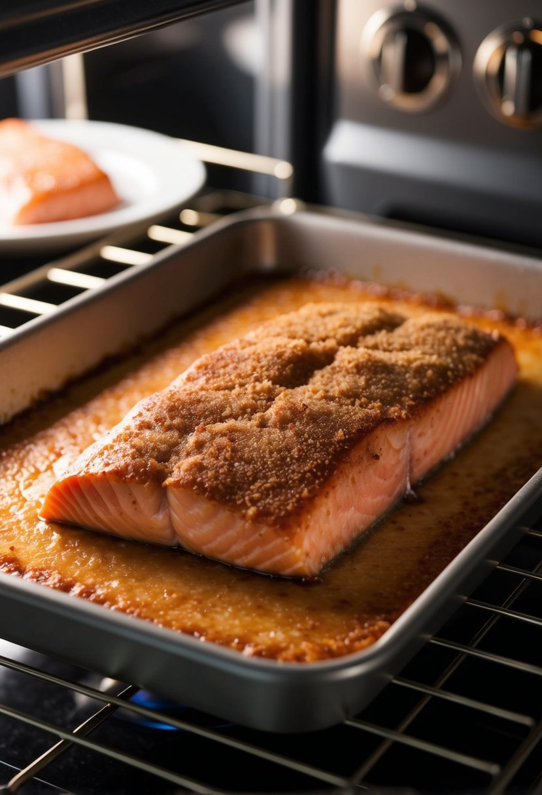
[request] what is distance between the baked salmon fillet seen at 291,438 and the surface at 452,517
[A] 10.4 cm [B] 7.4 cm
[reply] [B] 7.4 cm
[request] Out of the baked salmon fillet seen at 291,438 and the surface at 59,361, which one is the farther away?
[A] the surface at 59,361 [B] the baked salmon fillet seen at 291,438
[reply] [A] the surface at 59,361
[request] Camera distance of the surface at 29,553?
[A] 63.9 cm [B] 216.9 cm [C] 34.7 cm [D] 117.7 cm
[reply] [A] 63.9 cm
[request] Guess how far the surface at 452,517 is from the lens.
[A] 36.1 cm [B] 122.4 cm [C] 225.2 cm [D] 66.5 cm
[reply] [D] 66.5 cm
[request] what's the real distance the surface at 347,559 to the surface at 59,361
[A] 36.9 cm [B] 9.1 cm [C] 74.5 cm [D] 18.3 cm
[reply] [D] 18.3 cm
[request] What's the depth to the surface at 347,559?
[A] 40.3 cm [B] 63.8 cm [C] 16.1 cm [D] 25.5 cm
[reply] [B] 63.8 cm
